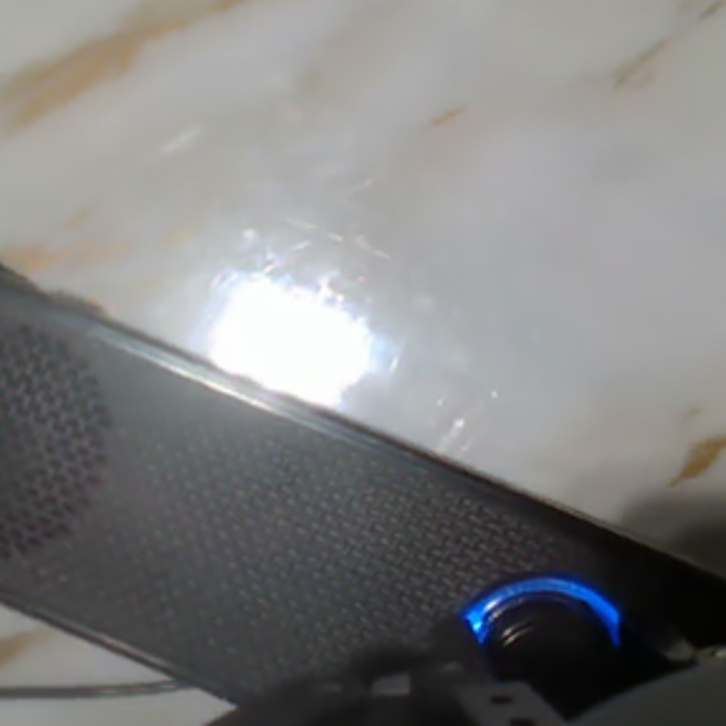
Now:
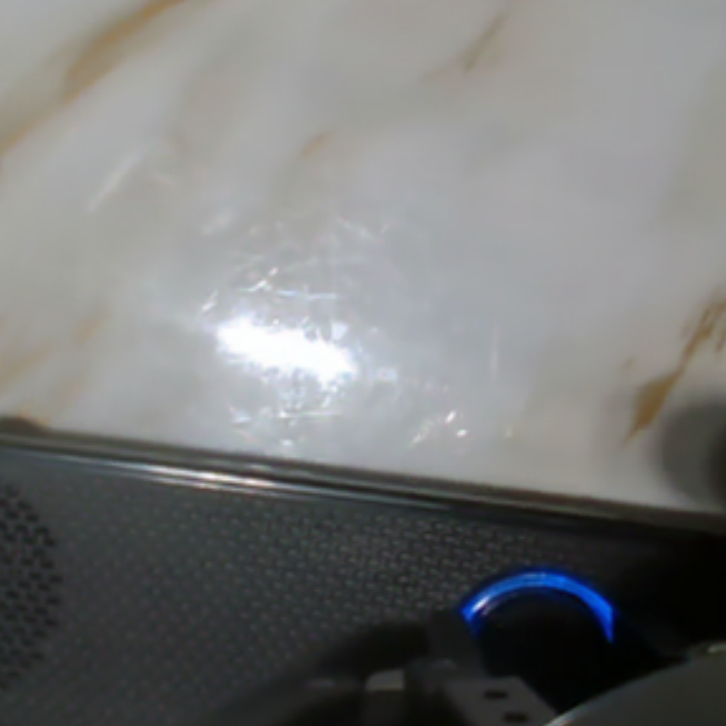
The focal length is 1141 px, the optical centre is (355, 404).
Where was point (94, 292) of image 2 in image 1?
[195, 201]
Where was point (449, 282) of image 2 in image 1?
[541, 285]
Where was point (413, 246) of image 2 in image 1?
[516, 241]
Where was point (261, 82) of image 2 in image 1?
[413, 43]
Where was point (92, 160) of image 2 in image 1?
[228, 74]
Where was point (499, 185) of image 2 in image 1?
[615, 206]
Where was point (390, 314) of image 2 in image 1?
[475, 301]
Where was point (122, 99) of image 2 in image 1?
[273, 23]
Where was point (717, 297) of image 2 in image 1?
out of view
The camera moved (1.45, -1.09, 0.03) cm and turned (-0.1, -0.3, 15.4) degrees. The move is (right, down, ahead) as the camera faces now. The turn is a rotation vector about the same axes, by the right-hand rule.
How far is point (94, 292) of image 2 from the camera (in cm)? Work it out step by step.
Match in image 1: (195, 201)
Lens distortion: small
Corrected for the turn = (195, 201) rotated by (0.1, 0.3, -15.4) degrees = (153, 248)
Disparity in x = 153 − 94 = 59 px
Pixels from centre = 153 − 355 = -202 px
Depth = (focal length × move right − pixels from centre × move ahead) / disparity = (1141 × 1.45 − (-202) × 0.03) / 59 = (1654.45 − (-6.06)) / 59 = 1660.51 / 59 = 28.1 cm
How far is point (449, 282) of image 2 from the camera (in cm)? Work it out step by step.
Match in image 1: (541, 285)
Lens distortion: small
Corrected for the turn = (541, 285) rotated by (0.1, 0.3, -15.4) degrees = (509, 237)
Disparity in x = 509 − 449 = 60 px
Pixels from centre = 509 − 355 = 154 px
Depth = (focal length × move right − pixels from centre × move ahead) / disparity = (1141 × 1.45 − 154 × 0.03) / 60 = (1654.45 − 4.62) / 60 = 1649.83 / 60 = 27.5 cm
